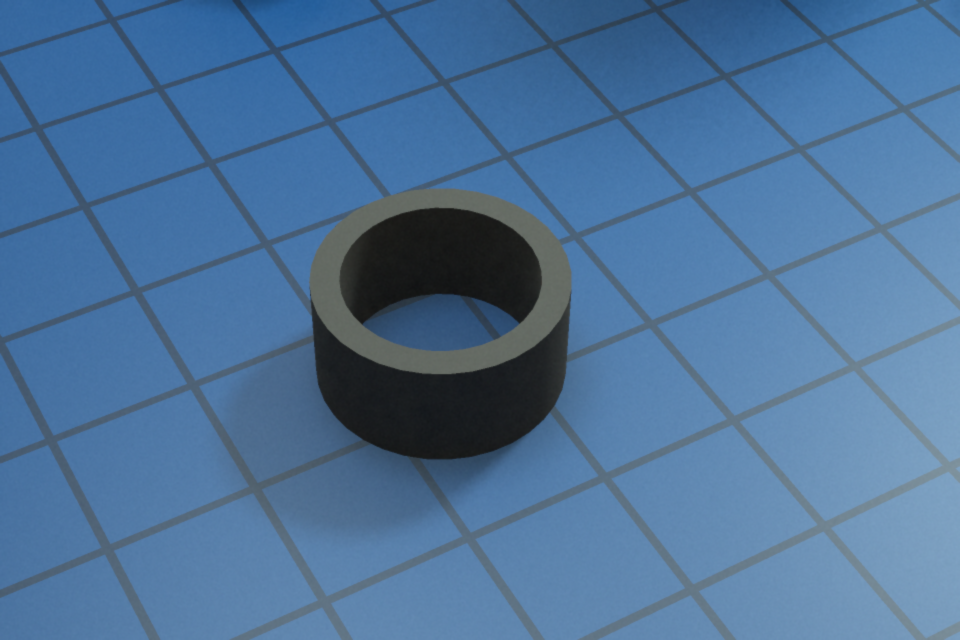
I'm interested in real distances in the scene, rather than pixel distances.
The distance of pixel 376,250 from pixel 918,621 is about 24.7 centimetres.
The distance of pixel 467,418 from pixel 538,321 is about 4.4 centimetres.
The distance of pixel 397,293 from pixel 502,445 is about 8.7 centimetres.
From the viewpoint of this photo, pixel 397,293 is 74.9 centimetres away.
The distance between the lens and pixel 918,621 is 64.8 centimetres.
The camera sees pixel 467,418 at a depth of 68.0 centimetres.
